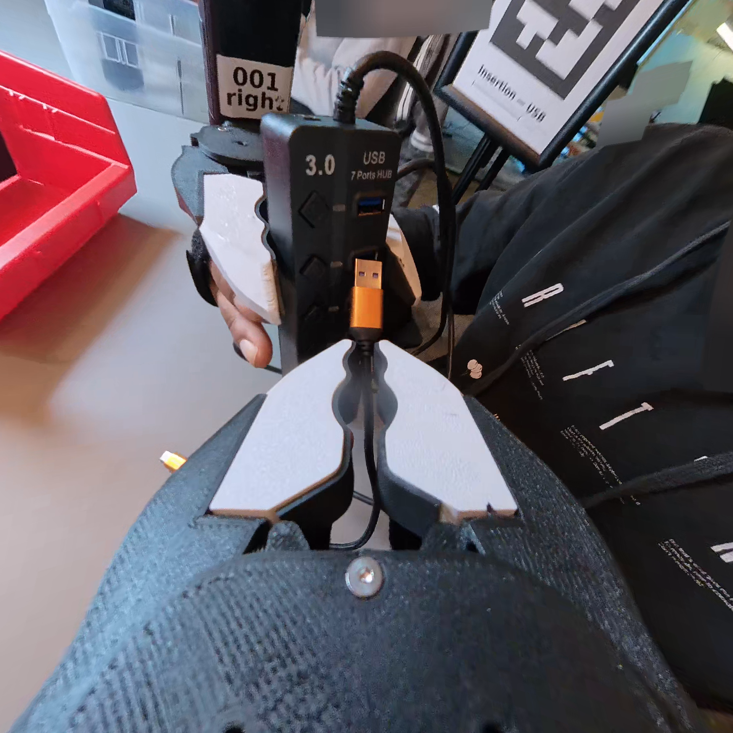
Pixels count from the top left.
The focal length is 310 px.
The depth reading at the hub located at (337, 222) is 119 mm.
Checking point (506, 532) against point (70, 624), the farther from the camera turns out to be point (70, 624).
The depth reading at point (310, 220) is 113 mm.
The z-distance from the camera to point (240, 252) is 117 mm.
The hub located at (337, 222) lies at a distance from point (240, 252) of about 39 mm.
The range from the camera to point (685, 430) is 192 mm.
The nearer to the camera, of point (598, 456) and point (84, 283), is point (598, 456).
